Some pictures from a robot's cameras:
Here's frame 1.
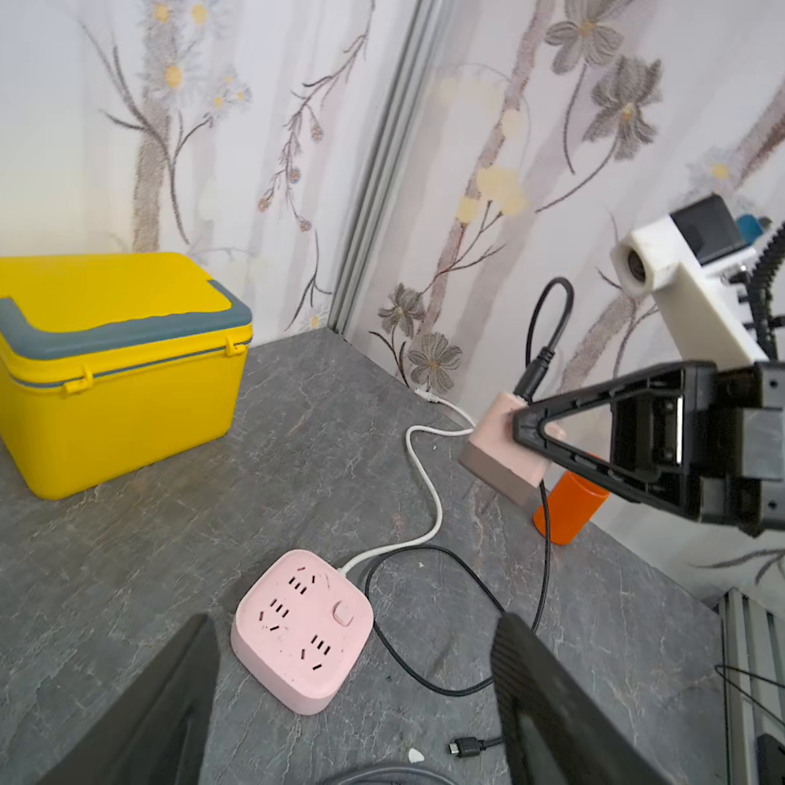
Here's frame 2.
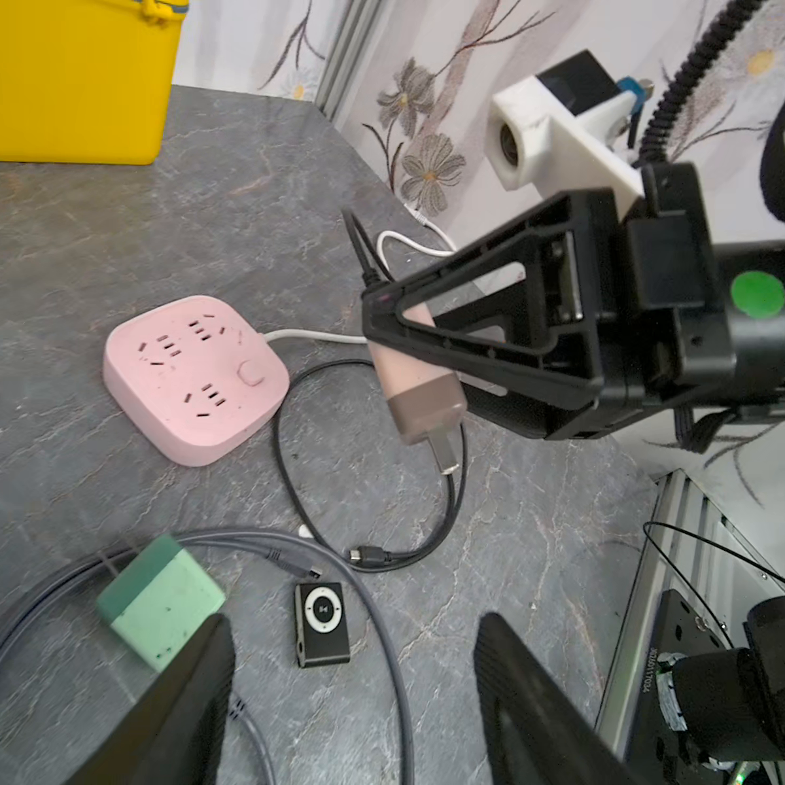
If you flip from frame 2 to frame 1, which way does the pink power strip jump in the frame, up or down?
down
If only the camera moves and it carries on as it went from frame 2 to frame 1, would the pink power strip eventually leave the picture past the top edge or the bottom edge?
the bottom edge
